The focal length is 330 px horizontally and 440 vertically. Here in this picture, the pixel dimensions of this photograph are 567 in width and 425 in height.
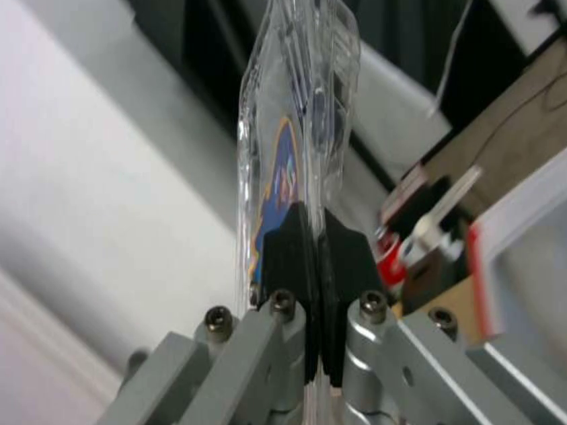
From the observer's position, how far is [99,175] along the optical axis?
791 mm

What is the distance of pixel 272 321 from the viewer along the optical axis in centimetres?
8.2

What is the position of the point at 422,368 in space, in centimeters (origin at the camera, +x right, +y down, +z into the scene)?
(3.0, 2.6, 7.2)

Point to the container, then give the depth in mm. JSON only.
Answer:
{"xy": [296, 122], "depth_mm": 143}

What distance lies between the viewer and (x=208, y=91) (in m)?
0.799

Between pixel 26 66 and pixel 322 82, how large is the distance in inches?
33.63

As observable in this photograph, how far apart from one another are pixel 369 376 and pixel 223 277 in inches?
31.26

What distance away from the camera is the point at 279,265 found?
104 millimetres

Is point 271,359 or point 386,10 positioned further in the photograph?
point 386,10

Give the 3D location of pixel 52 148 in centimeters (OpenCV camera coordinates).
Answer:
(-56.3, -11.6, 78.2)

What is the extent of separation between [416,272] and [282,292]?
89.5cm

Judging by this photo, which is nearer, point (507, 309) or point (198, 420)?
point (198, 420)

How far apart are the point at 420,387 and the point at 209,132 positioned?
82.9 centimetres

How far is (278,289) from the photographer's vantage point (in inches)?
3.80

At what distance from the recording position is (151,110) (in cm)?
75.9

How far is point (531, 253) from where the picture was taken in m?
0.242

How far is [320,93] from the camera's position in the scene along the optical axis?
0.138 meters

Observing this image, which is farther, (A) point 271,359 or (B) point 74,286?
(B) point 74,286
